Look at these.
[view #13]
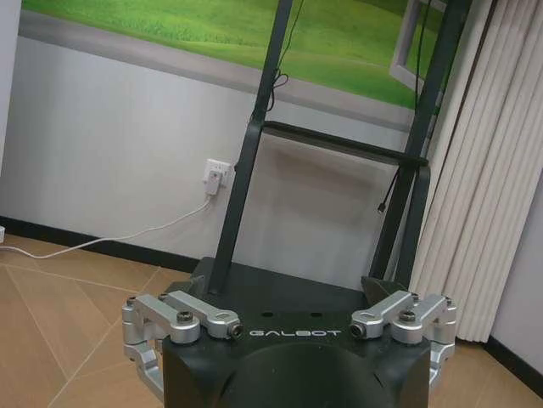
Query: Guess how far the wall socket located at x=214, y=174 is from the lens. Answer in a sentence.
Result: Its depth is about 115.6 centimeters.
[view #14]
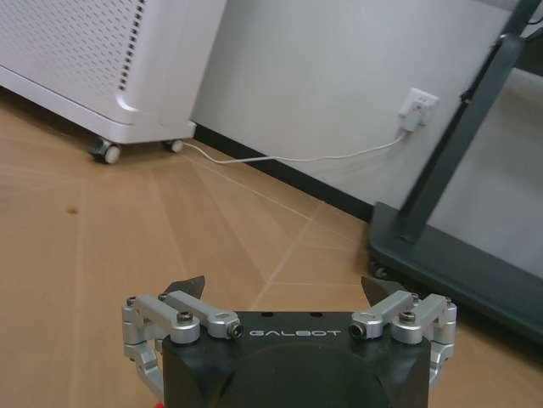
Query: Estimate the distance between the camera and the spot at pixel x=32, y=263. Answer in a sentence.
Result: It's roughly 40.0 centimeters from the lens.
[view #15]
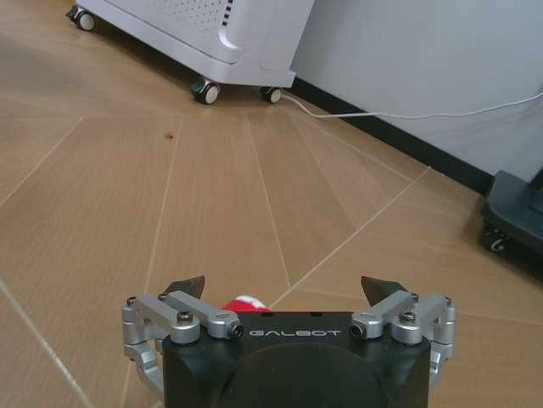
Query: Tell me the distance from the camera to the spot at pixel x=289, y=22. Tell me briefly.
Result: About 78.7 centimeters.
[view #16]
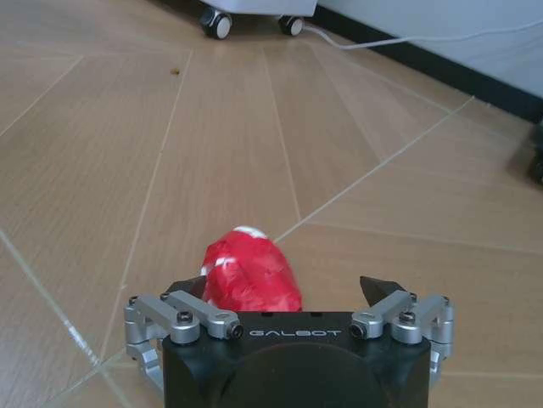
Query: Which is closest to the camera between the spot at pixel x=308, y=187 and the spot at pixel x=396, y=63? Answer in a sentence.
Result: That would be the spot at pixel x=308, y=187.
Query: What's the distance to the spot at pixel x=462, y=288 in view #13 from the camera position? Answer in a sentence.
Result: The depth is 112.9 centimeters.
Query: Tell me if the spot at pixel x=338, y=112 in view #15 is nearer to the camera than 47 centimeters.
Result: No.
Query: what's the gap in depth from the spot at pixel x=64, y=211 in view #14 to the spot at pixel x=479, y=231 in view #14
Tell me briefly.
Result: 49.1 centimeters farther.
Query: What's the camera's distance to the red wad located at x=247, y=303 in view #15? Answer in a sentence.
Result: That's 27.1 centimeters.
